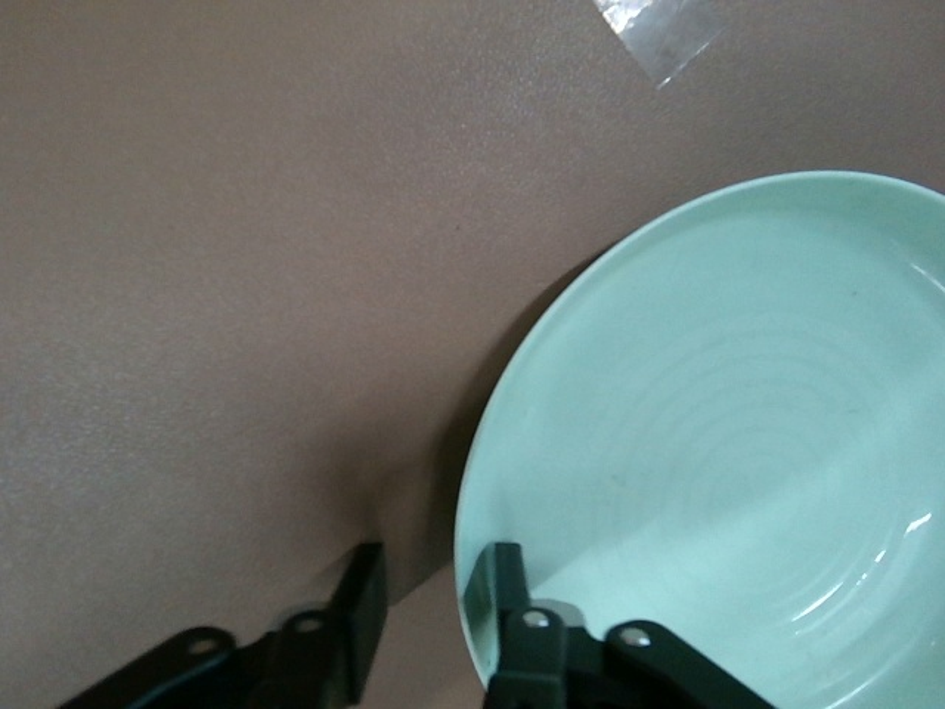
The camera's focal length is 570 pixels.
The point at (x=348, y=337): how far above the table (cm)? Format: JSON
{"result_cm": 0.0}
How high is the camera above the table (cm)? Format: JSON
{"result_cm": 14.2}
